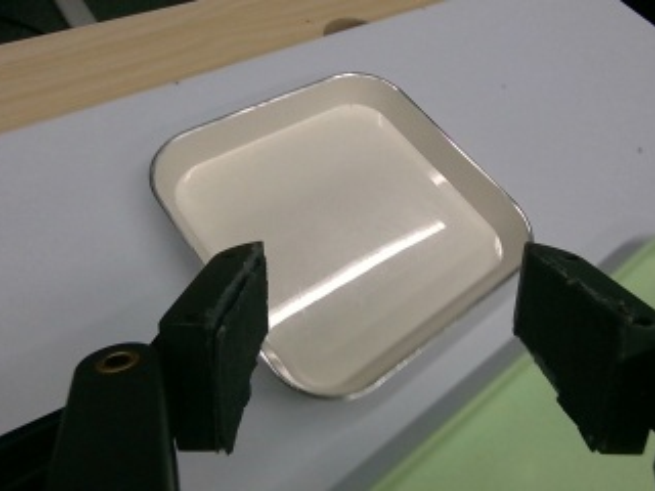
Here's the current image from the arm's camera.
The estimated depth of the dish near (338, 215) from the camera is 9.2 inches.
By my estimate, the point at (269, 387) is 7.4 inches from the camera.
The distance between the lens and the point at (238, 111) is 9.5 inches.
Depth-wise, of the point at (344, 29) and the point at (590, 217), the nearer is the point at (590, 217).
The straight-line distance between the point at (344, 29) and the dish near (338, 215) is 6.8 inches.
In the comparison between the point at (66, 181) and the point at (561, 150), the closer to the camera is the point at (66, 181).
The distance between the lens and the point at (387, 140) is 10.5 inches.
The distance from the point at (238, 111) to the point at (561, 150) is 8.1 inches.
